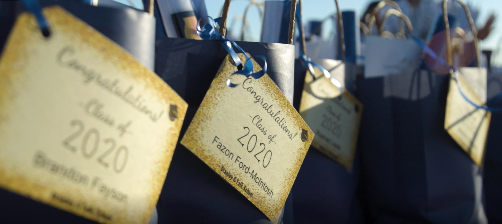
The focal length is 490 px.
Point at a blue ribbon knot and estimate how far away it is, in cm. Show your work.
Pixel: (229, 48)
Edges: (200, 19), (258, 78)
Size in the image = √((258 - 200)² + (78 - 19)²) = 83 px
Real size ≈ 5.9 cm
Distance = focal length × real size / size in the image = 490 × 5.9 / 83 = 34.8 cm
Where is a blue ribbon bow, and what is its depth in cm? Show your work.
Pixel: (317, 65)
Edges: (295, 16), (340, 95)
Size in the image = √((340 - 295)² + (95 - 16)²) = 91 px
Real size ≈ 8.4 cm
Distance = focal length × real size / size in the image = 490 × 8.4 / 91 = 45.2 cm
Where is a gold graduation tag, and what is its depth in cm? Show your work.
Pixel: (331, 118)
Edges: (314, 68), (351, 168)
Size in the image = √((351 - 314)² + (168 - 68)²) = 107 px
Real size ≈ 10.2 cm
Distance = focal length × real size / size in the image = 490 × 10.2 / 107 = 46.7 cm
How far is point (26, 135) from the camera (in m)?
0.267
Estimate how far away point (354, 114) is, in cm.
49.6
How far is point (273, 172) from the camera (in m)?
0.360
